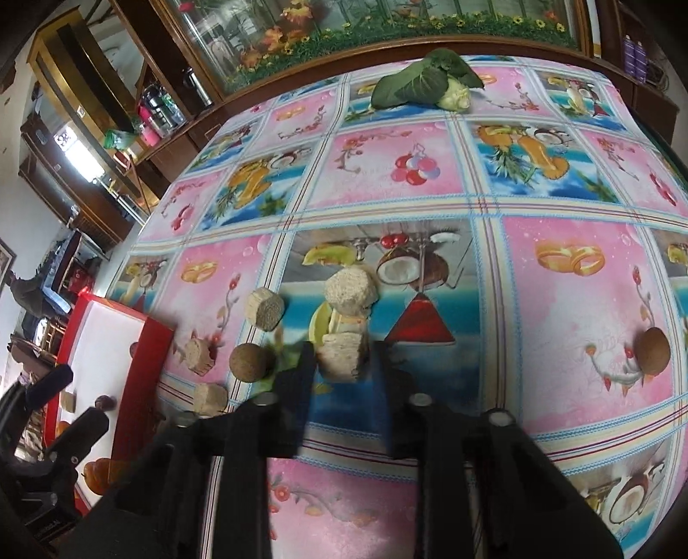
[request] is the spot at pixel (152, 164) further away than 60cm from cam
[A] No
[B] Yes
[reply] B
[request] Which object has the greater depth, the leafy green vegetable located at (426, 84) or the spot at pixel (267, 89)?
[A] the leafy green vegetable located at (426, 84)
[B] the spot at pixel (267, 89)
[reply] B
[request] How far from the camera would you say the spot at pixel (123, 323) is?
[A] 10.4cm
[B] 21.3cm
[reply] B
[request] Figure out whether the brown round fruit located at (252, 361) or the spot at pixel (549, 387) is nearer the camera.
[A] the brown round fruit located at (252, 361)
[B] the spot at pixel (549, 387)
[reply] B
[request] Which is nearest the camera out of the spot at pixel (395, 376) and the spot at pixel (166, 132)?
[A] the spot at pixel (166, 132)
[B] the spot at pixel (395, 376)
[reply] B
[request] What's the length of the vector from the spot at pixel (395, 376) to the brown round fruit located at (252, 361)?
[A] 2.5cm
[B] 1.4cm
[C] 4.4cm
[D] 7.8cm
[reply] D
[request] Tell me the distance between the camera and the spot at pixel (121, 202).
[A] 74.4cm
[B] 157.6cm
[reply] B
